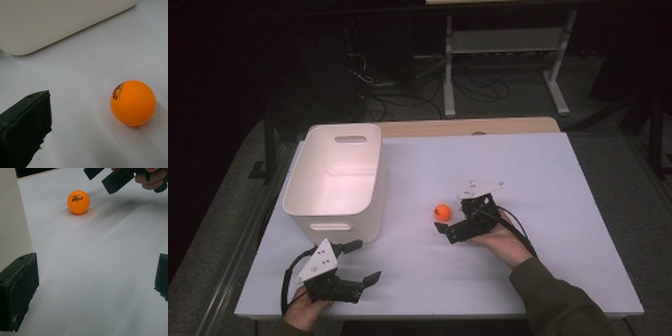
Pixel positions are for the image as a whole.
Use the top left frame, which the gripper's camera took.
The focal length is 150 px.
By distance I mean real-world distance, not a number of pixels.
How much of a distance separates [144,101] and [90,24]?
6.48 inches

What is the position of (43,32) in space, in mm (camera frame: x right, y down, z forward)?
(-51, -67, 209)

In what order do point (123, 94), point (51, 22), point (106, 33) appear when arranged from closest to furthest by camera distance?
point (123, 94), point (51, 22), point (106, 33)

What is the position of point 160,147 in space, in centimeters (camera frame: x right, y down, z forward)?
(6.6, 5.5, 12.2)

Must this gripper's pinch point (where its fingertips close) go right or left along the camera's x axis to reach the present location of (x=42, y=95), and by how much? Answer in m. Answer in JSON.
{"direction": "left", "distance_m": 0.047}

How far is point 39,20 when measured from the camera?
0.643ft

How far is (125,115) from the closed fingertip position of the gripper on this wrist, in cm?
2.2

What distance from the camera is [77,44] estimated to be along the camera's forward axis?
229mm

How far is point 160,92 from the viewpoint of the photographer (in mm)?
153

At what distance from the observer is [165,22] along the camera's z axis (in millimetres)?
228

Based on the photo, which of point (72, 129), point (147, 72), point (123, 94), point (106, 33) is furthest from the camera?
point (106, 33)

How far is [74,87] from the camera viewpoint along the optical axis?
18.1 centimetres

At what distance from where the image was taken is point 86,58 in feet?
0.678

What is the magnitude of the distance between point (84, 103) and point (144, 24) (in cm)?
16.7

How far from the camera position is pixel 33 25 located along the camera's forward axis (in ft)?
0.646

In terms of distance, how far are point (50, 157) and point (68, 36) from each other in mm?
175

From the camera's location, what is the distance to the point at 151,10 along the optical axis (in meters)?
0.253

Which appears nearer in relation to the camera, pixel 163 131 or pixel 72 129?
pixel 163 131

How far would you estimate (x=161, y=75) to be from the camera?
0.166m

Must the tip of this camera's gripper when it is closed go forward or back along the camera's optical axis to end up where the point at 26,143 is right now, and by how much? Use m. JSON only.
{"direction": "back", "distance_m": 0.048}

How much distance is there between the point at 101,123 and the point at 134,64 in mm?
88

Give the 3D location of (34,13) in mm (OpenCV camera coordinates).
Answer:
(-56, -83, 188)

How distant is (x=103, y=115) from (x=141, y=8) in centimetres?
21.9

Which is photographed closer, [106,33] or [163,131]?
[163,131]

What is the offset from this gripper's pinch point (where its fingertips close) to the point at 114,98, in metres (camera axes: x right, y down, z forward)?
(-0.002, 0.006, 0.016)

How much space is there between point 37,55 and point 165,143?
195 millimetres

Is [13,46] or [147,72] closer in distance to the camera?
[147,72]
